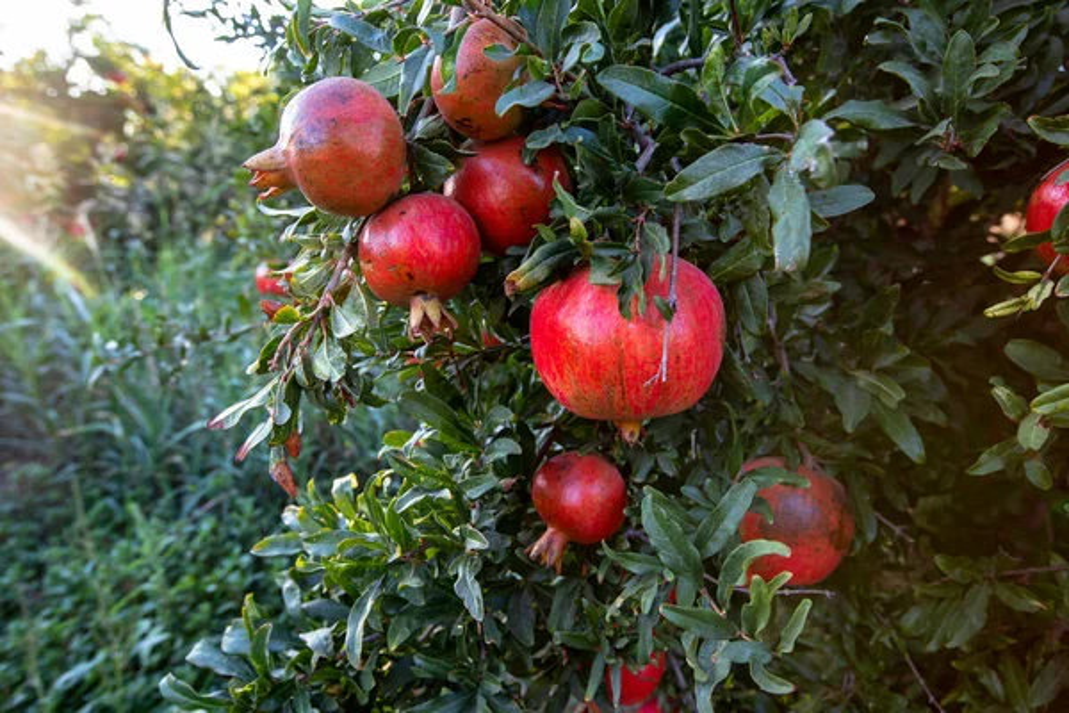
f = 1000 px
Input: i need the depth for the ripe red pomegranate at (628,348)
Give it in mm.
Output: ~520 mm.
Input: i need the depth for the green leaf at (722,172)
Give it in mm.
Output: ~478 mm.
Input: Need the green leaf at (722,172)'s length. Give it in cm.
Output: ~5.9 cm.
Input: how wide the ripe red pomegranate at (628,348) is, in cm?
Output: ~10.2 cm.
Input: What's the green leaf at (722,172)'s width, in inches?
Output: ~0.8 in.
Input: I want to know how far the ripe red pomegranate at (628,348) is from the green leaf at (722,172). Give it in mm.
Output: ~103 mm.
